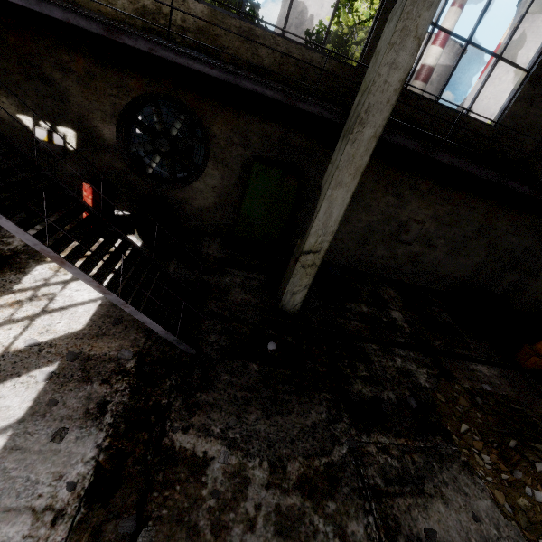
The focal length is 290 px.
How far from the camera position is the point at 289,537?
3188mm

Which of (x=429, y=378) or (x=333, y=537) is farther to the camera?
(x=429, y=378)

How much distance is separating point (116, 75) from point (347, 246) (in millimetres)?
7321

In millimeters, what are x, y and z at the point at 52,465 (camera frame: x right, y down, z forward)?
(-2258, 2013, 3084)

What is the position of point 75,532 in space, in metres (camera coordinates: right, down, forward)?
(-1.79, 2.40, 2.74)

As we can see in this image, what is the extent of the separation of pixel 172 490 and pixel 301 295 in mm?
3898

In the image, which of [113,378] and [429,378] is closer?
[113,378]

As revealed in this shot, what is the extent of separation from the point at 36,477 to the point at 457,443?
5880mm

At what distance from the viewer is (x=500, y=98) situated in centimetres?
7088

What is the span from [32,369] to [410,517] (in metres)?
5.20

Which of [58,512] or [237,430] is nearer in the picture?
[58,512]

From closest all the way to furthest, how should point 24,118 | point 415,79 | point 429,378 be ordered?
point 429,378, point 24,118, point 415,79

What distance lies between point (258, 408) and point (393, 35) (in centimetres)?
559

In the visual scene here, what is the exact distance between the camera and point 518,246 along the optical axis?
31.1 ft

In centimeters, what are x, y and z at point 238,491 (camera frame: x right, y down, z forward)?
(-36, 253, 339)

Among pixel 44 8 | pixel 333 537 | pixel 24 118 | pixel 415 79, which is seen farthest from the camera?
pixel 415 79

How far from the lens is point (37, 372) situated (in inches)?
149

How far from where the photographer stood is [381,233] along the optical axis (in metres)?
8.88

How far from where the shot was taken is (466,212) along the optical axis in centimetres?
869

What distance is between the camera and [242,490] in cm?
342

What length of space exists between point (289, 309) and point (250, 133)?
14.5ft

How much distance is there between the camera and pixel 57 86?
20.8ft

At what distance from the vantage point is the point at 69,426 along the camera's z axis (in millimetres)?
3411
